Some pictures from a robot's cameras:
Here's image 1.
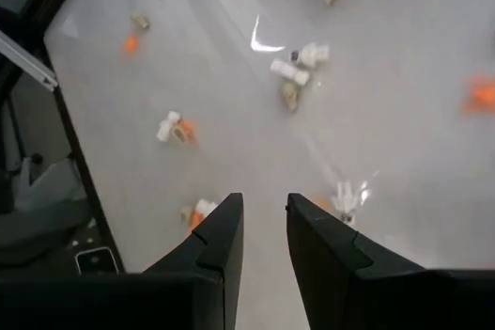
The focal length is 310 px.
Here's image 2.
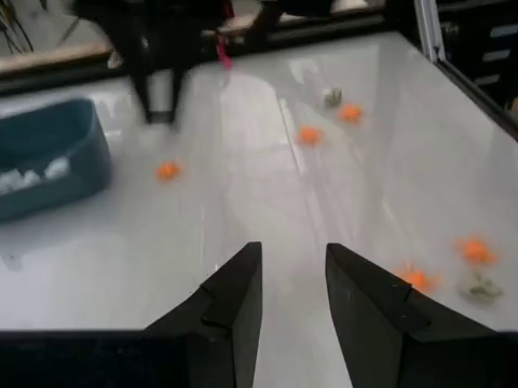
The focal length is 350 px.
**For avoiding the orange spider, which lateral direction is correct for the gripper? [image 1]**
left

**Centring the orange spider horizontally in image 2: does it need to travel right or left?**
left

